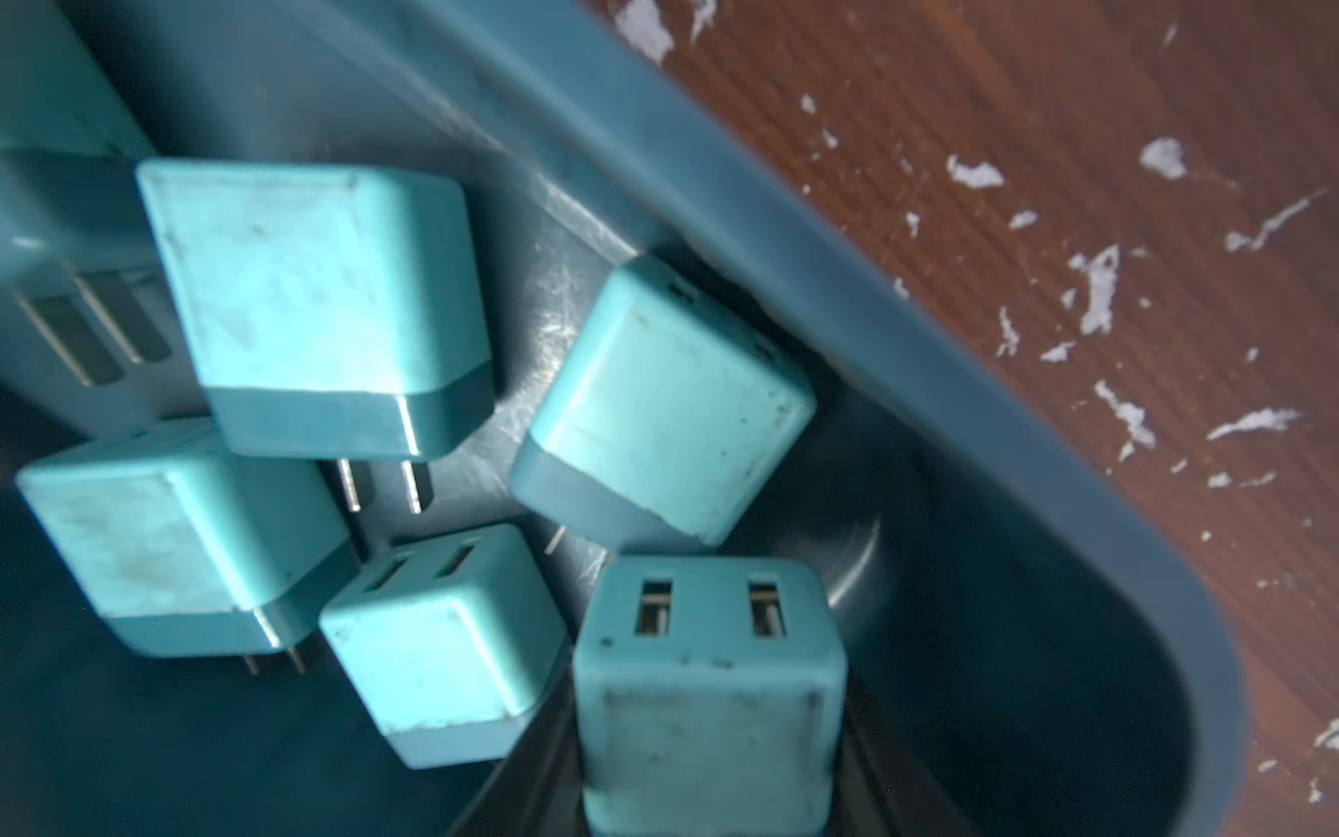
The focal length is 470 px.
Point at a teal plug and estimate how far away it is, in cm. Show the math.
Position in the image: (311, 291)
Edges: (308, 458), (320, 166)
Size in the image = √((320 − 308)² + (458 − 166)²) = 292 px
True size ≈ 4.5 cm
Distance = focal length × true size / size in the image = 470 × 4.5 / 292 = 7.2 cm
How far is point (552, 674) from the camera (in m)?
0.119
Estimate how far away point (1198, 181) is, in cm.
8.8
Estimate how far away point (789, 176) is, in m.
0.090
